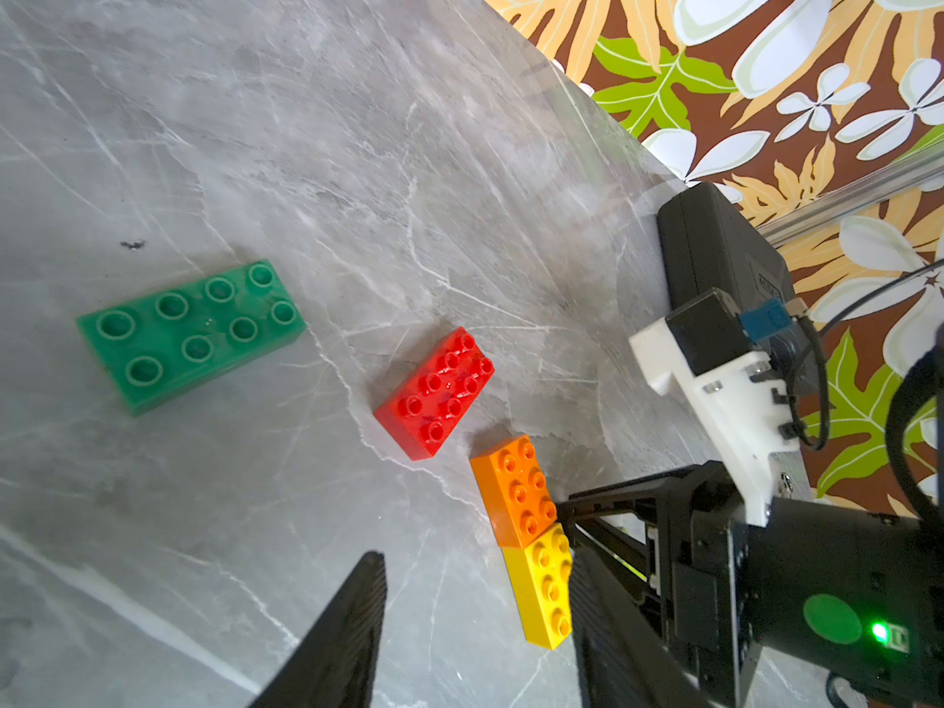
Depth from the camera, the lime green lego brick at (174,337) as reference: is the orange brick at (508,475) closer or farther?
farther
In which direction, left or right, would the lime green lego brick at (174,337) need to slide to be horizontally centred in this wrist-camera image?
right
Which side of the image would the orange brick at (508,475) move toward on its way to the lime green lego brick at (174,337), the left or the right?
left
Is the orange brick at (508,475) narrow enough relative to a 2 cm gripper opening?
no
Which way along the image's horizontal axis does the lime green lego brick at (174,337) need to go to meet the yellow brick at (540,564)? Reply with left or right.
right
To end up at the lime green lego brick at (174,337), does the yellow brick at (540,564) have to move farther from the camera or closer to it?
closer
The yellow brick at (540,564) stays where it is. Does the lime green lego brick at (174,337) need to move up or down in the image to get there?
down
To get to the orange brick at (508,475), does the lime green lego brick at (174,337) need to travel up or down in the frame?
down
